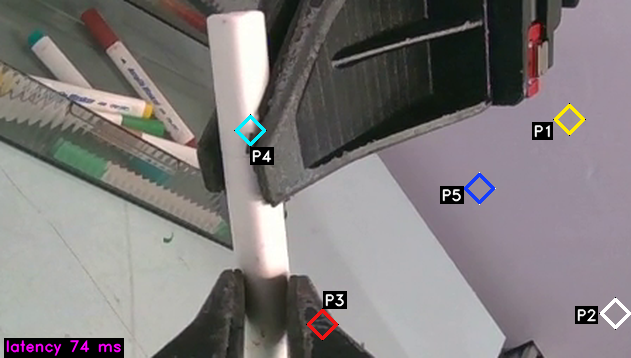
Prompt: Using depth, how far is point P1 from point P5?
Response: 11.9 centimetres

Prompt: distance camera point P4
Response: 13.0 centimetres

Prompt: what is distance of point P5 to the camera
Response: 70.5 centimetres

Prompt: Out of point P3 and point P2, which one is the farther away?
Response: point P2

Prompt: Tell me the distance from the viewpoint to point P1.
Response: 65.2 centimetres

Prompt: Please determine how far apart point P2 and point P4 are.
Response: 65.4 centimetres

